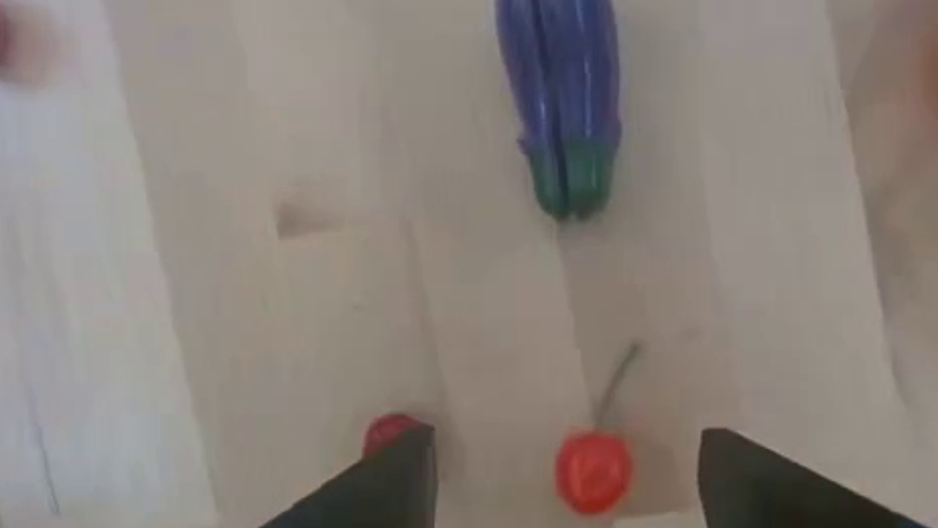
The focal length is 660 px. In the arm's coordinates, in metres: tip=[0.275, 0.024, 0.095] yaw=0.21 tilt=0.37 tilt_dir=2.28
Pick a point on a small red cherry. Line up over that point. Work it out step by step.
Small red cherry: pixel (591, 474)
Where the gripper would land: (609, 402)
Error right in the picture: about -0.004 m
Error up in the picture: about -0.020 m
Picture right, in the arm's axes = (cos(yaw), sin(yaw)) = (cos(0.21), sin(0.21)) = (0.978, 0.208)
Picture up, in the arm's axes = (-sin(yaw), cos(yaw)) = (-0.208, 0.978)
Move = error right * picture right + error up * picture up = -0.004 * (0.978, 0.208) + (-0.020) * (-0.208, 0.978) = (0.000, -0.020) m
Target = tip + move = (0.275, 0.024) + (0.000, -0.020) = (0.275, 0.004) m
Length of the move = sqrt(0.000^2 + (-0.020)^2) = 0.02000 m
Lined up before the move (within 0.02 m)? 0.02000 >= 0.02, so no
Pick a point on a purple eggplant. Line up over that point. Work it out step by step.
Purple eggplant: pixel (559, 92)
Where the gripper would land: (609, 402)
Error right in the picture: about -0.013 m
Error up in the picture: about 0.088 m
Picture right, in the arm's axes = (cos(yaw), sin(yaw)) = (cos(0.21), sin(0.21)) = (0.978, 0.208)
Picture up, in the arm's axes = (-sin(yaw), cos(yaw)) = (-0.208, 0.978)
Move = error right * picture right + error up * picture up = -0.013 * (0.978, 0.208) + 0.088 * (-0.208, 0.978) = (-0.031, 0.083) m
Target = tip + move = (0.275, 0.024) + (-0.031, 0.083) = (0.244, 0.107) m
Length of the move = sqrt((-0.031)^2 + 0.083^2) = 0.089 m
Lined up before the move (within 0.02 m)? 0.089 >= 0.02, so no
